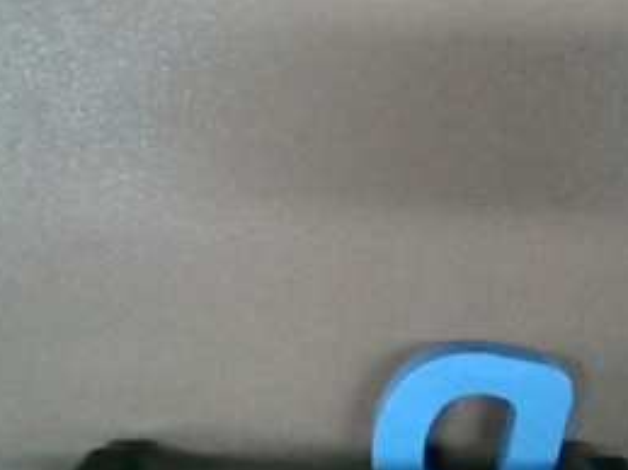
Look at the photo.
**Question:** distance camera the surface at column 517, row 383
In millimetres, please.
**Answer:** 145 mm.

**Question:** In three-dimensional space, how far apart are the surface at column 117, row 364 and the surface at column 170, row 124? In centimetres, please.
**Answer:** 4.0 cm.

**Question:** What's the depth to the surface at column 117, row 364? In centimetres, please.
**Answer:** 15.7 cm.

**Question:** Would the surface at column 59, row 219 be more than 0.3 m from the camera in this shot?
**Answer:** No.

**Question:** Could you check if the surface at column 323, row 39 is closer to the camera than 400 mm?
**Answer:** Yes.

